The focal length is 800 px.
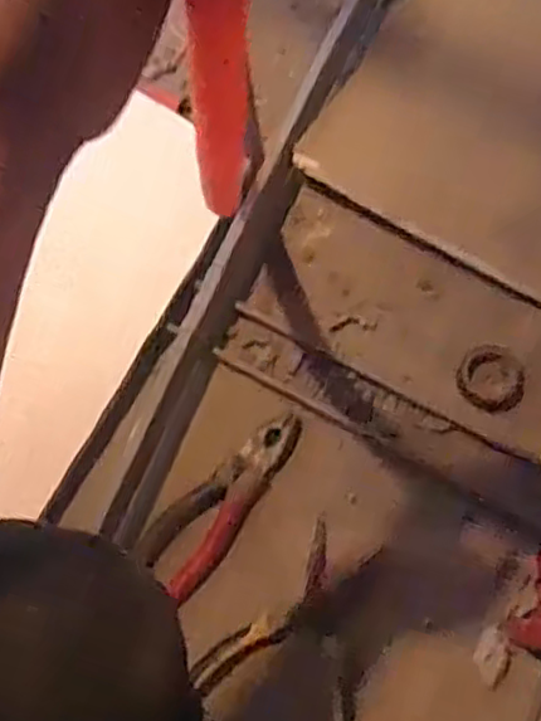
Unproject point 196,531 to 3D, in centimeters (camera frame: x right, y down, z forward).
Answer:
(-5.9, 13.7, 63.4)

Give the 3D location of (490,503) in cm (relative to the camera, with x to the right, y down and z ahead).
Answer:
(17.3, 11.3, 62.8)

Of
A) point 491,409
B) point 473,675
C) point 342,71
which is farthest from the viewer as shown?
point 342,71

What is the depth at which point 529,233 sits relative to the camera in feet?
2.273

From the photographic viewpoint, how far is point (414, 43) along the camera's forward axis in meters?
0.720

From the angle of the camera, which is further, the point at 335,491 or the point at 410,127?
the point at 410,127

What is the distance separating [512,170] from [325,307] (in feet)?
0.660

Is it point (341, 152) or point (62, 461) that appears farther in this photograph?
point (341, 152)

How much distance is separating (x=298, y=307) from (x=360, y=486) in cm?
16.3

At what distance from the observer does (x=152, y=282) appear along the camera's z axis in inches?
25.44

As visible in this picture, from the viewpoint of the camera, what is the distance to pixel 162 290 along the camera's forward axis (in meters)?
0.654

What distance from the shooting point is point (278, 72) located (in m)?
0.771

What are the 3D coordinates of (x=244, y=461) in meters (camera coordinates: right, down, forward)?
(-0.021, 0.082, 0.647)

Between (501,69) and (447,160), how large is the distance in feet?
0.295

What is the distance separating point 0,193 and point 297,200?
0.527 m

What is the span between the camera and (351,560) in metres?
0.630

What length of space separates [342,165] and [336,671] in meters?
0.424

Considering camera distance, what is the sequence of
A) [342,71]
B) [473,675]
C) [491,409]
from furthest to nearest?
[342,71] → [491,409] → [473,675]

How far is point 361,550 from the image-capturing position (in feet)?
2.079

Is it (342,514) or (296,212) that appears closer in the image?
(342,514)

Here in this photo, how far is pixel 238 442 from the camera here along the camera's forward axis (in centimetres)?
66.2

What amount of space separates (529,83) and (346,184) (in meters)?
0.178

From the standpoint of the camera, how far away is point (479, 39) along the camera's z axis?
0.712 m
